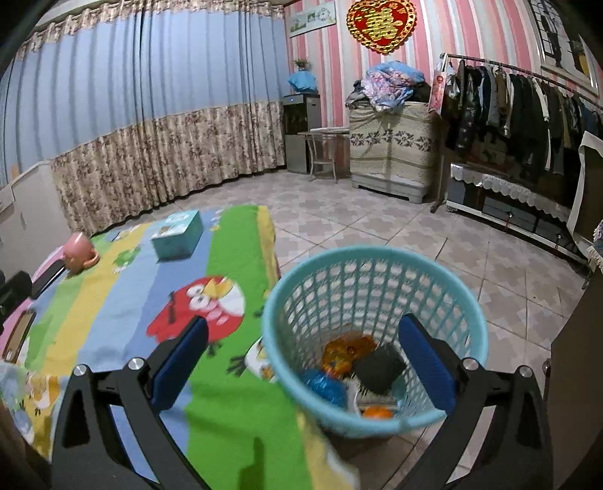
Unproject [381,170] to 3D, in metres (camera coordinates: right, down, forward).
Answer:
(0.696, -0.682, 1.896)

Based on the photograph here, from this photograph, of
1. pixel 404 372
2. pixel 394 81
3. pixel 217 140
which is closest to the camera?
pixel 404 372

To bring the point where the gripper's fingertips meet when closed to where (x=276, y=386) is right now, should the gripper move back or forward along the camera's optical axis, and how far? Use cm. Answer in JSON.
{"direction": "forward", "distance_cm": 4.4}

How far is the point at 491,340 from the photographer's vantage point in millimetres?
631

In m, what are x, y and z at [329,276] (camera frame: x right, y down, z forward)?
(0.038, 0.042, 0.329)

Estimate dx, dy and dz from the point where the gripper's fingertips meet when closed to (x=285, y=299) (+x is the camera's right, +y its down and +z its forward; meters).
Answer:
(-0.021, 0.024, 0.136)

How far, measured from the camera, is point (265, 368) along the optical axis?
19.0cm

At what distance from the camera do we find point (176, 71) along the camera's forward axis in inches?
64.65

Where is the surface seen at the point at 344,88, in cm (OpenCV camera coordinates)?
(48.8, -184.4, 220.1)

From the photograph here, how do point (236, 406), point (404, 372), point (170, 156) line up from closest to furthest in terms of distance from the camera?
point (236, 406) → point (404, 372) → point (170, 156)

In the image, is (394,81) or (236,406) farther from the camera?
(394,81)

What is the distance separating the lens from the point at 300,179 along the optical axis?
2.576m

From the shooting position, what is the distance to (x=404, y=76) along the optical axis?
1.425m

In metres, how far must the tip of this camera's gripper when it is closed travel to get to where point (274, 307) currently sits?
0.115

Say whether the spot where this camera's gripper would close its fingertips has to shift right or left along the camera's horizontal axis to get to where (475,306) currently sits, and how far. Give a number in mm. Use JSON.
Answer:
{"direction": "right", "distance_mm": 197}

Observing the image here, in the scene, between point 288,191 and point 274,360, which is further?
point 288,191

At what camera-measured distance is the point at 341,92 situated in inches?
89.01

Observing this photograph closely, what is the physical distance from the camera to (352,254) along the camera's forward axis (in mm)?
326

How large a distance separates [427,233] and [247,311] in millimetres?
1445

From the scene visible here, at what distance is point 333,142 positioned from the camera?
2.424 m

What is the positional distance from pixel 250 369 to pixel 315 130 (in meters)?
2.369

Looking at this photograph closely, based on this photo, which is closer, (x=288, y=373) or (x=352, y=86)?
(x=288, y=373)

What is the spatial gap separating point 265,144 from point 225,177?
67.6 cm

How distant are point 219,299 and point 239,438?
0.178m

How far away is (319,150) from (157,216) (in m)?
1.938

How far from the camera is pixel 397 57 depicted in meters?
1.613

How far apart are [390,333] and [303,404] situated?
26.6cm
